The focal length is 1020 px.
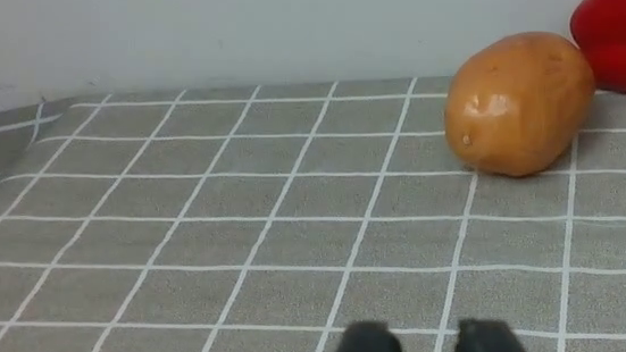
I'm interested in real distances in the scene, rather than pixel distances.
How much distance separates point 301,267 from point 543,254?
103 millimetres

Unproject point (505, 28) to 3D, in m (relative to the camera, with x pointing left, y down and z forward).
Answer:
(-0.107, -0.082, 0.563)

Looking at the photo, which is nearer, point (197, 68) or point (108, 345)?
point (108, 345)

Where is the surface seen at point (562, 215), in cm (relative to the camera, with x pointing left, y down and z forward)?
(-10.9, 1.7, 43.9)

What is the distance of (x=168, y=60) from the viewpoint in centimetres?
62.1

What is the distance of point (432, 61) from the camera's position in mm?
584

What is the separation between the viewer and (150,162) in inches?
21.36

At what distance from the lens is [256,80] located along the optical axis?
616 millimetres

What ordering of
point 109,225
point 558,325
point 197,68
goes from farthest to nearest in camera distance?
1. point 197,68
2. point 109,225
3. point 558,325

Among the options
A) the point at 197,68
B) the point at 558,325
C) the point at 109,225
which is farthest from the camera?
the point at 197,68

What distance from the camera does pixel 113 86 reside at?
640 mm

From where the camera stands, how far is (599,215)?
43.5 centimetres

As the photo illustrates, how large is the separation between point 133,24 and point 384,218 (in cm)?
23.0

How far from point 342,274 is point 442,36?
19.5cm

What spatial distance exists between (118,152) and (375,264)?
0.186m

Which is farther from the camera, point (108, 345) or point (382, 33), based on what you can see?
point (382, 33)

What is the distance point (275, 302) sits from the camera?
42.5cm

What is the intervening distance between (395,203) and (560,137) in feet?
0.265

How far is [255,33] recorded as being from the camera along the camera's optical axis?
0.598 metres

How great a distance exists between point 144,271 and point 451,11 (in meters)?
0.227

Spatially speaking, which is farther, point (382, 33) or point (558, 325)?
point (382, 33)

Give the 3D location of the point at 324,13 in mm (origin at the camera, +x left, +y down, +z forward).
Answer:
(-6, -93, 581)

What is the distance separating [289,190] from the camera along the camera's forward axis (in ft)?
1.632
